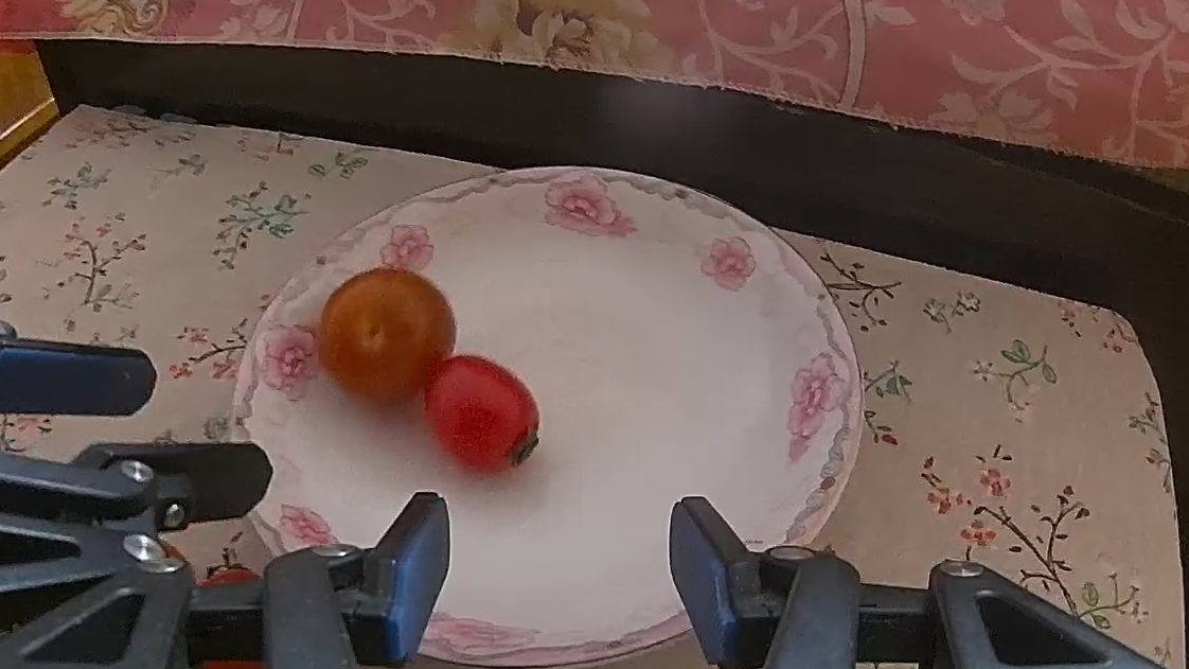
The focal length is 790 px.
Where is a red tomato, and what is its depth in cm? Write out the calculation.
Pixel: (482, 415)
Edges: (436, 368), (525, 457)
Size in the image = sqrt((525 - 436)^2 + (457 - 368)^2) = 126 px
Actual size: about 3.5 cm
Distance from the camera = focal length * actual size / size in the image = 790 * 3.5 / 126 = 21.9 cm
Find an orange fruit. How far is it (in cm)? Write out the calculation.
Pixel: (388, 323)
Edges: (341, 386), (427, 279)
Size in the image = sqrt((427 - 341)^2 + (386 - 279)^2) = 137 px
Actual size: about 4.0 cm
Distance from the camera = focal length * actual size / size in the image = 790 * 4.0 / 137 = 23.1 cm
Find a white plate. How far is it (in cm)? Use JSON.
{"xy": [682, 352], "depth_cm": 25.1}
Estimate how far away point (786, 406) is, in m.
0.22
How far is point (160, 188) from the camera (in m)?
0.35
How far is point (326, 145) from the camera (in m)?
0.36
